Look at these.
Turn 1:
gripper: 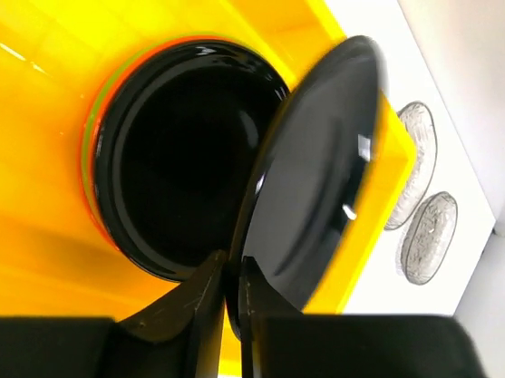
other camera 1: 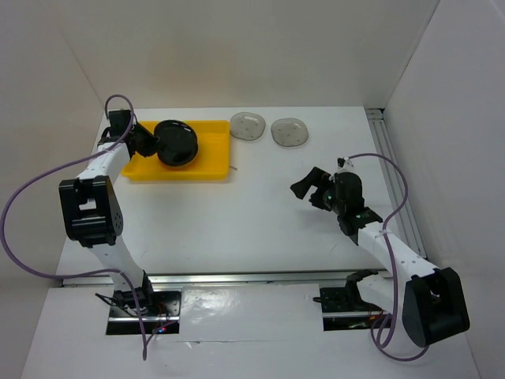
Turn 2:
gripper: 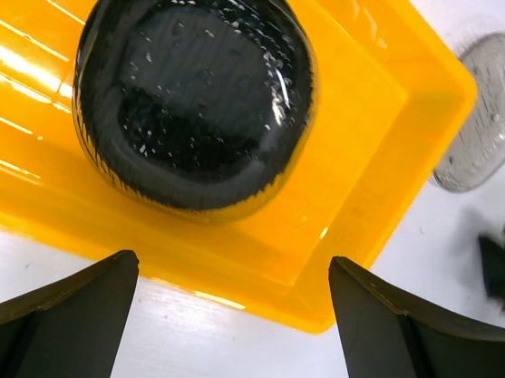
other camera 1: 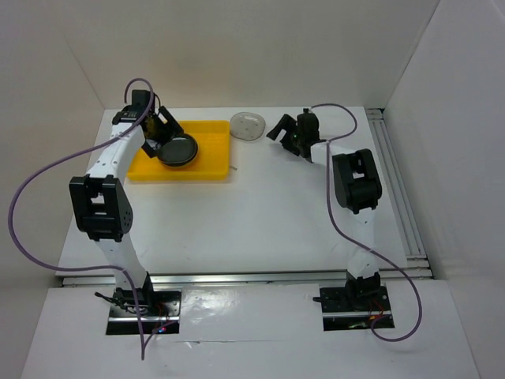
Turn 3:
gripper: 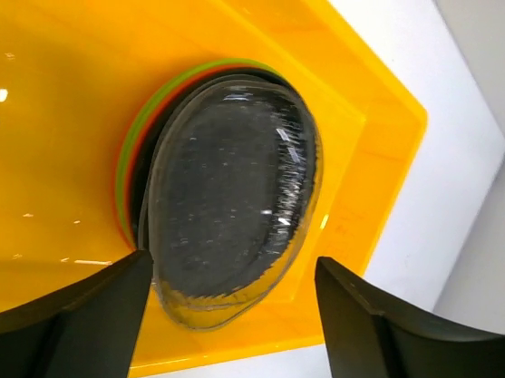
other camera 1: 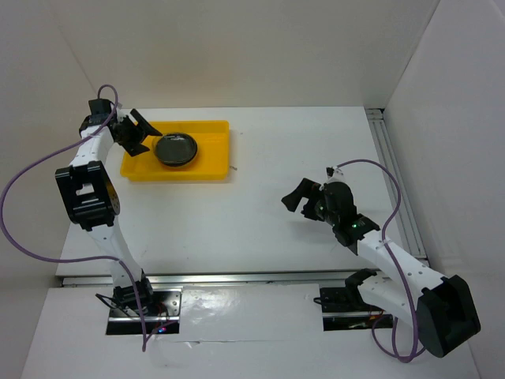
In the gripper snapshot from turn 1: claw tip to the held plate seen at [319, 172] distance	7.7 cm
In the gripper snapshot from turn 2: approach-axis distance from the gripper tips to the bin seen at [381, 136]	19.3 cm
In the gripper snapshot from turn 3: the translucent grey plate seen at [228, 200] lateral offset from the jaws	0.6 cm left
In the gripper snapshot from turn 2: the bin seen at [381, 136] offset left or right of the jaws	13.3 cm right
